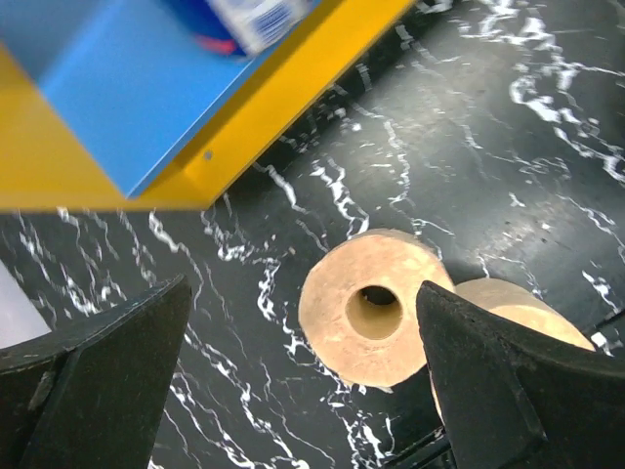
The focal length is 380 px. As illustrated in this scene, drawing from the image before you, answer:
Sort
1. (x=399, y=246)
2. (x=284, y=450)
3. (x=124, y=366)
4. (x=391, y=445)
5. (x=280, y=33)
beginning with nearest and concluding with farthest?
(x=124, y=366) → (x=280, y=33) → (x=399, y=246) → (x=391, y=445) → (x=284, y=450)

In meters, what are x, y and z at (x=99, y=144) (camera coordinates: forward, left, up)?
(0.277, 0.150, 0.068)

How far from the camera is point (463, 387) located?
103mm

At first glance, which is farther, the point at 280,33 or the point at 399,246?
the point at 399,246

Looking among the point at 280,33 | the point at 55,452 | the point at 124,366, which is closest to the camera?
the point at 55,452

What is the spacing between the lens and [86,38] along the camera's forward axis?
272mm

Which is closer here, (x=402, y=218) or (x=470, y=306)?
(x=470, y=306)

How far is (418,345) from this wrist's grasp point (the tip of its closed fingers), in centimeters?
16.0

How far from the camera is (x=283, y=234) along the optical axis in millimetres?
400

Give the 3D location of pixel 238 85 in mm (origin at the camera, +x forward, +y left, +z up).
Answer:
(258, 45, 102)

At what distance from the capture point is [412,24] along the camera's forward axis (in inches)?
14.03

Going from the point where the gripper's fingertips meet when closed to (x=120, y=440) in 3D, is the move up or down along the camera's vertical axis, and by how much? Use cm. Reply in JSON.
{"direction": "down", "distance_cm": 3.2}

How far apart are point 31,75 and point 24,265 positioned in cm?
28.9

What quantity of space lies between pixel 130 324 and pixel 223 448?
403 mm

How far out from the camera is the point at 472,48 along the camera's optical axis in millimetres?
347

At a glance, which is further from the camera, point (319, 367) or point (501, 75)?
point (319, 367)

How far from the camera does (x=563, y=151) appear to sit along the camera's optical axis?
336 millimetres

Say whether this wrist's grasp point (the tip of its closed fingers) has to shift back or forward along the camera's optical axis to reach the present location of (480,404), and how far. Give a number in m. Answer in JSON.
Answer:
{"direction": "back", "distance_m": 0.057}

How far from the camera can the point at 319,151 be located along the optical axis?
38.5cm

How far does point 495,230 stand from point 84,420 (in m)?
0.356

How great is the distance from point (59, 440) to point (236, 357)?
0.363m

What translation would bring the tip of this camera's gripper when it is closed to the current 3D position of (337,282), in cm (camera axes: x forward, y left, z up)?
(13.4, -2.5, -1.5)

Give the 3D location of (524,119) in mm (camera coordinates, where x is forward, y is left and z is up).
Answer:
(341, -198, 105)

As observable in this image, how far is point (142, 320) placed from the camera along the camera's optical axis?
10.7cm

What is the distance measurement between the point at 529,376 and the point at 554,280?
0.331m

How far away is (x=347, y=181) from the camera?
381 mm

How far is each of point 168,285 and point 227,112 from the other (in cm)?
30.0
